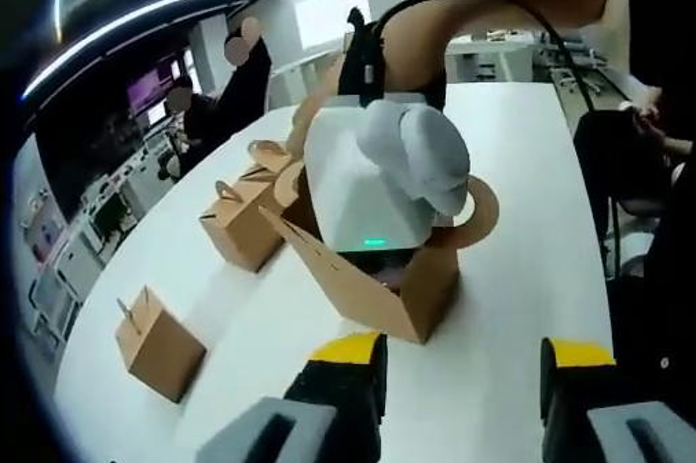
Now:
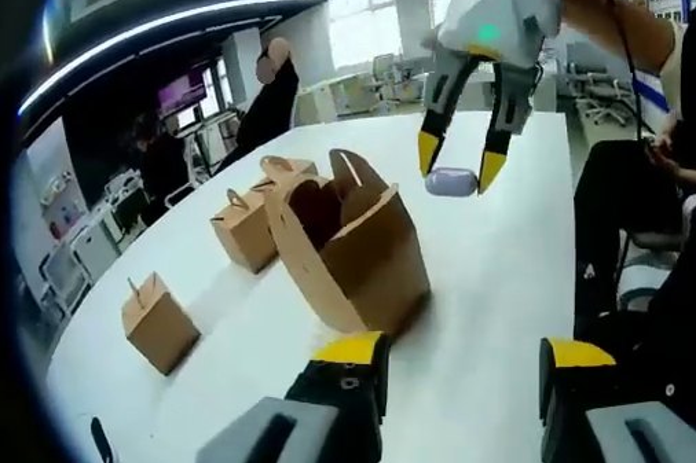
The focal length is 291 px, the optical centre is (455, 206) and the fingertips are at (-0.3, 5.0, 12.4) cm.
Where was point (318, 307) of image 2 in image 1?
[344, 304]
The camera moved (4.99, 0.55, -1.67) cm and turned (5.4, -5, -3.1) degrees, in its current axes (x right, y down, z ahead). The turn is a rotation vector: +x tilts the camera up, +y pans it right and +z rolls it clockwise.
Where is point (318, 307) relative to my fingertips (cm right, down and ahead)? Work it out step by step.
Same point in image 1: (344, 304)
Lens distortion: too large to triangulate
Depth: about 24.5 cm
Right of the camera: about -13.2 cm
Down from the camera: about 9.6 cm
From the fingertips = (right, down, depth) - fingertips = (-13.2, 9.6, 24.5) - (-0.3, 5.0, 12.4) = (-12.9, 4.6, 12.1) cm
Between the fingers? no
